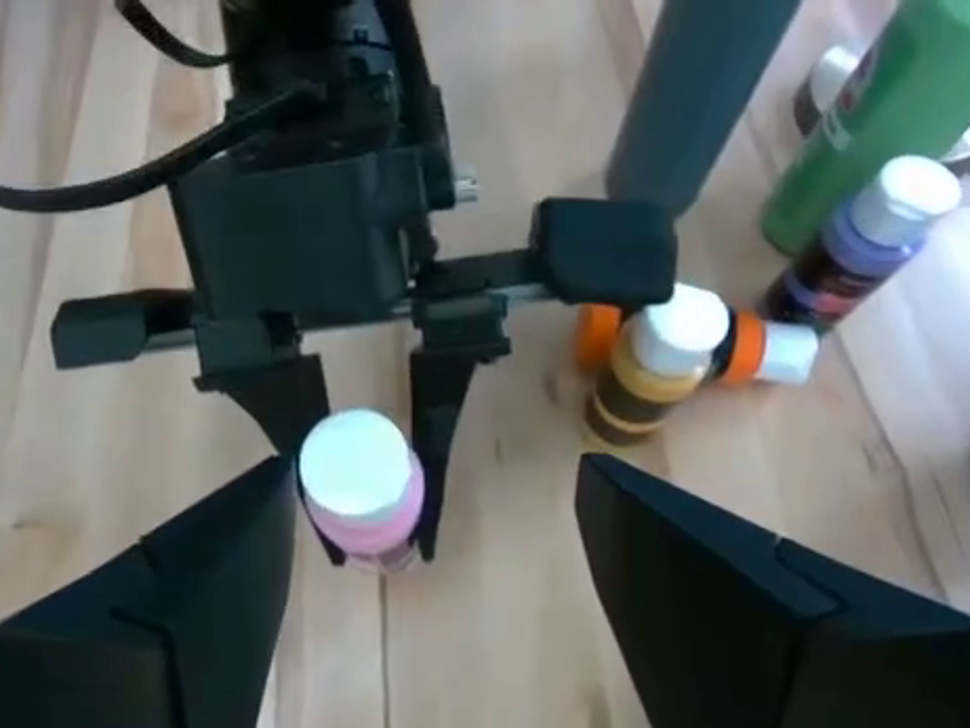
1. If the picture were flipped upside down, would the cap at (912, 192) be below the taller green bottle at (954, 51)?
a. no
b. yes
a. no
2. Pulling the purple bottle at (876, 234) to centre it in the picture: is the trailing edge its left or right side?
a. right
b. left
a. right
